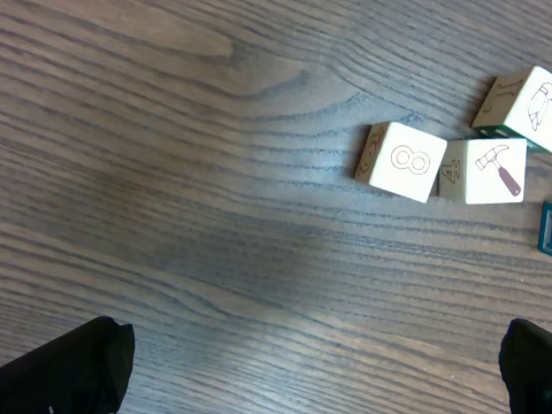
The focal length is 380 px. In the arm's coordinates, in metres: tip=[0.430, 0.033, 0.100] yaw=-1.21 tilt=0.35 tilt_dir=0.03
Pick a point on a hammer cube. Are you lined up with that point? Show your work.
Hammer cube: at (482, 166)
Going straight down, the gripper lands at: (276, 246)
Error right in the picture: about 0.094 m
Error up in the picture: about 0.043 m
Picture right, in the arm's axes = (cos(yaw), sin(yaw)) = (cos(-1.21), sin(-1.21)) = (0.353, -0.936)
Picture up, in the arm's axes = (-sin(yaw), cos(yaw)) = (0.936, 0.353)
Move = error right * picture right + error up * picture up = 0.094 * (0.353, -0.936) + 0.043 * (0.936, 0.353) = (0.073, -0.073) m
New position = tip + move = (0.430, 0.033) + (0.073, -0.073) = (0.503, -0.040) m
Distance to move = sqrt(0.073^2 + (-0.073)^2) = 0.103 m
Lined up (within 0.02 m)? 0.103 >= 0.02, so no
